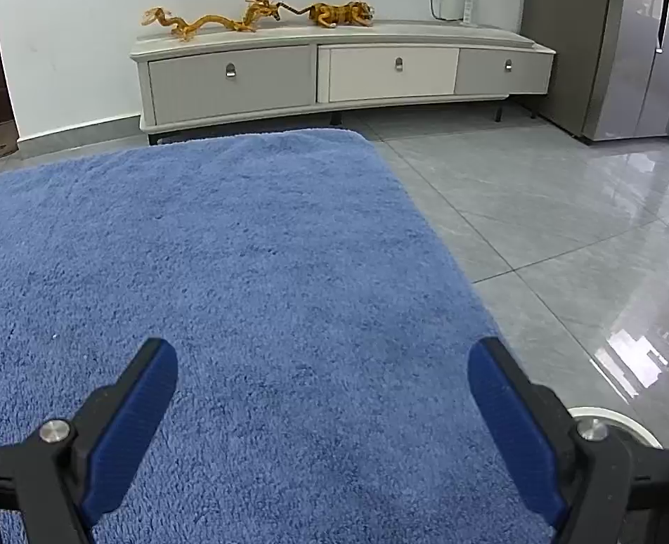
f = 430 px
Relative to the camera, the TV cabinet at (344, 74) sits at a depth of 146.1 cm.
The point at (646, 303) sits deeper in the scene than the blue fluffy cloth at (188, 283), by 64.3 cm.
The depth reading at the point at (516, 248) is 112.4 cm.
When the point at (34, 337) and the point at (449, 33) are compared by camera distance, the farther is the point at (449, 33).
